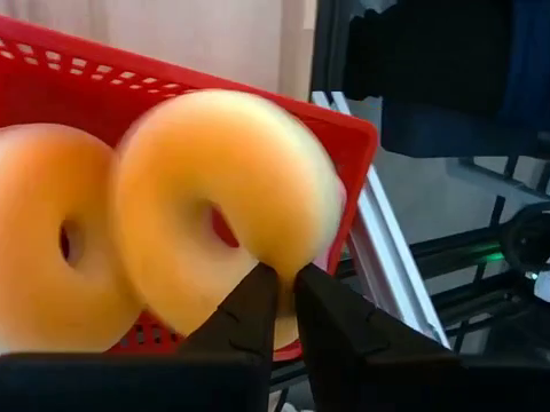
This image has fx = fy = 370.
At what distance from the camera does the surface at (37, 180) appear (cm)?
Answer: 10.3cm
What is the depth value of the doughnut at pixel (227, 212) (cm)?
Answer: 10.3cm
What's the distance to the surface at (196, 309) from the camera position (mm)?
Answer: 109mm
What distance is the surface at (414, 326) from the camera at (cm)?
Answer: 16.5cm
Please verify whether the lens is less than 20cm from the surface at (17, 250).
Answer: yes
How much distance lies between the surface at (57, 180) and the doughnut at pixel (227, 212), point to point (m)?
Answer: 0.054m
